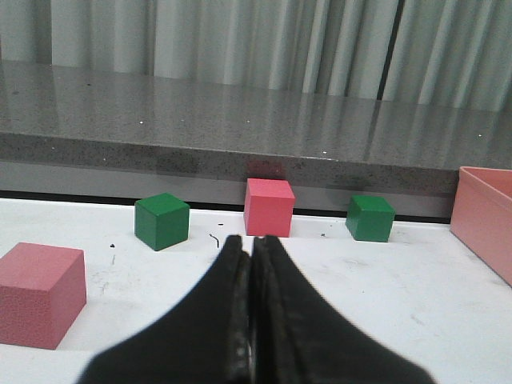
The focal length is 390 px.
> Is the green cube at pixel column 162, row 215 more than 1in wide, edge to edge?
yes
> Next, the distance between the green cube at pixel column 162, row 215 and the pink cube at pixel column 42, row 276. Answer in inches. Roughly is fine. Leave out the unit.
6
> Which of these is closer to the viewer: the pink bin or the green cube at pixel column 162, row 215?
green cube
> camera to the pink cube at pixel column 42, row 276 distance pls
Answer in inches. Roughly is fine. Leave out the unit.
12
